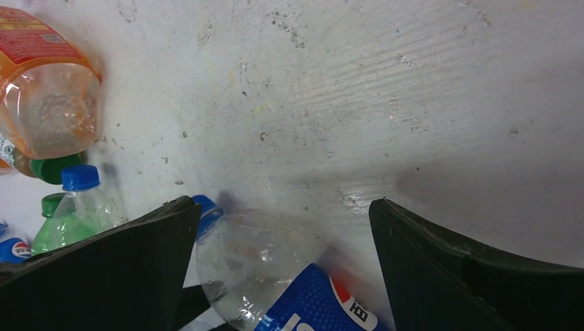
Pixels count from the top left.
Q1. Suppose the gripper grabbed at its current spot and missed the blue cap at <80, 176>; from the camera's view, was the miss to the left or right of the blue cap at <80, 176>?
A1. right

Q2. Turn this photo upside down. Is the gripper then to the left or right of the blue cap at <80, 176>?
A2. left

